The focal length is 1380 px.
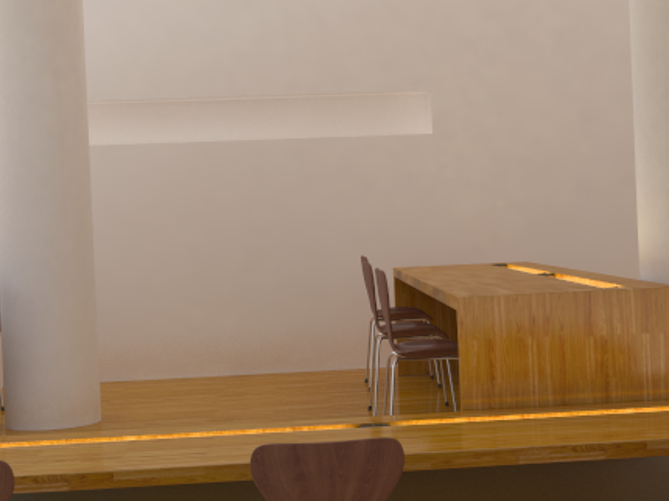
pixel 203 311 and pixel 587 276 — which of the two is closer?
pixel 587 276

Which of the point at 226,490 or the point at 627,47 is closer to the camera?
the point at 226,490

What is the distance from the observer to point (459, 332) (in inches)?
180

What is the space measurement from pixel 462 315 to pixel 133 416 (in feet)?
8.27

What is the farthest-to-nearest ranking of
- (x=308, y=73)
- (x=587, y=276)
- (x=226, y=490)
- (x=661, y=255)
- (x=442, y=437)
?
(x=308, y=73) > (x=587, y=276) > (x=661, y=255) > (x=226, y=490) > (x=442, y=437)

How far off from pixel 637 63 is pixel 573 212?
3.13 m

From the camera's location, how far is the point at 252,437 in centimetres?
421

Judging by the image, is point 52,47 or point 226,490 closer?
point 226,490

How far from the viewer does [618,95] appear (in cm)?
823

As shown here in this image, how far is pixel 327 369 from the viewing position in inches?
324

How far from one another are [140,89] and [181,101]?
0.31 meters

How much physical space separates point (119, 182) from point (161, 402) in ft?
5.35

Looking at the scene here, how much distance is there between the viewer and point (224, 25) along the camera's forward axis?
8.17 m

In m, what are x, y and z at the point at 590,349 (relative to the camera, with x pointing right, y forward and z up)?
(0.86, 4.58, -0.33)

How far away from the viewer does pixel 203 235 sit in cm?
819

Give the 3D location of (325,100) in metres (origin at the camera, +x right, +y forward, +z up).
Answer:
(-0.05, 8.41, 0.91)

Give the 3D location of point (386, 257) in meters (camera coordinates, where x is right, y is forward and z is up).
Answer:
(0.31, 8.21, -0.04)

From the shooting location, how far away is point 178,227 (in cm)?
818

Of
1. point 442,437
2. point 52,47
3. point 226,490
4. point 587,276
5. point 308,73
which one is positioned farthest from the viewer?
point 308,73

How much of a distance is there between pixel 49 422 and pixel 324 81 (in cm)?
287

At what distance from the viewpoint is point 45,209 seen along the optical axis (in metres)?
6.27

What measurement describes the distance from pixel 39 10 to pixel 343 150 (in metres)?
2.42

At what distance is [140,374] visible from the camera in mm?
8196
